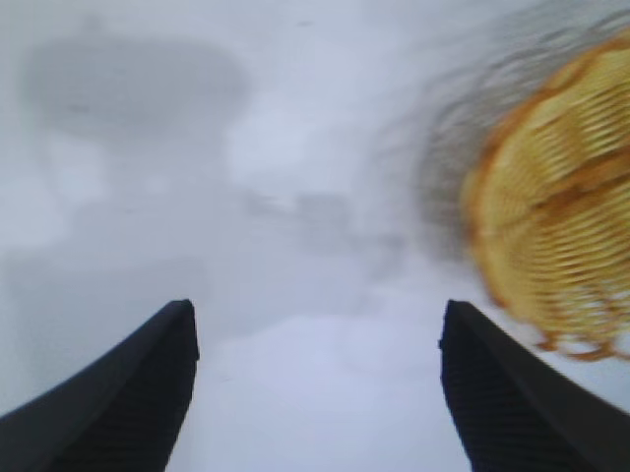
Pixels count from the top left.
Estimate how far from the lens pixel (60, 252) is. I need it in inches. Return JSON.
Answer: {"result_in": 8.4}
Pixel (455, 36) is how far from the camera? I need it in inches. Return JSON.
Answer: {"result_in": 8.8}
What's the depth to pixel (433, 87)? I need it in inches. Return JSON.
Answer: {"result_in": 8.9}
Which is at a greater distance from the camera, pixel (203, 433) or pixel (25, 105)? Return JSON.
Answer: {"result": "pixel (203, 433)"}
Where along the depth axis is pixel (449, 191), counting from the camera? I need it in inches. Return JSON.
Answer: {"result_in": 9.3}
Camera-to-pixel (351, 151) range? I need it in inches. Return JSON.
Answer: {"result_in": 8.9}
